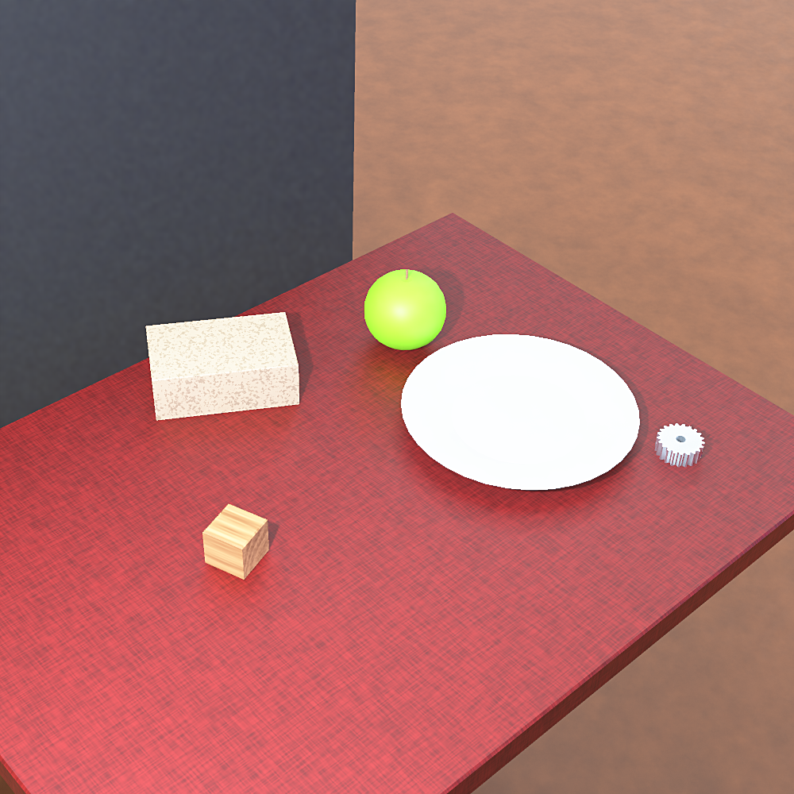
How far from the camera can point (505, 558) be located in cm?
105.4

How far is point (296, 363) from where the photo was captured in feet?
3.81

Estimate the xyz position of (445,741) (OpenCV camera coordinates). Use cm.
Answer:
(3.4, 24.3, 91.8)

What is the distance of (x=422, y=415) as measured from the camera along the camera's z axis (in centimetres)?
116.6

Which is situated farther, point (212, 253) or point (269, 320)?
point (212, 253)

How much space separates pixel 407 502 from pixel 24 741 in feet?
1.19

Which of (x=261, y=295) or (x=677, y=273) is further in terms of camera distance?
(x=677, y=273)

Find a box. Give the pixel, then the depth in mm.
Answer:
(222,365), 1157 mm

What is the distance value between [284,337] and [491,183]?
65.74 inches

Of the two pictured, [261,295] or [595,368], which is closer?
[595,368]

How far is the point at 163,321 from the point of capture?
148.6 centimetres

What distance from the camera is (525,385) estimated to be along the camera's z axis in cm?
121.7

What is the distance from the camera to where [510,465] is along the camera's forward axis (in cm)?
112.9

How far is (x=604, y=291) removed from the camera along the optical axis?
2489 millimetres

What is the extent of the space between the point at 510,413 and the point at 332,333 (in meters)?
0.20

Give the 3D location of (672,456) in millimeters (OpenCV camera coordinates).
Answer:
(241, 52, 1141)

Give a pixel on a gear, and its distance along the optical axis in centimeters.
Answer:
(679, 445), 114.3 centimeters

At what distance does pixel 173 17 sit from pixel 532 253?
4.557ft

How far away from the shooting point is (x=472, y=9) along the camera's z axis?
3.46m
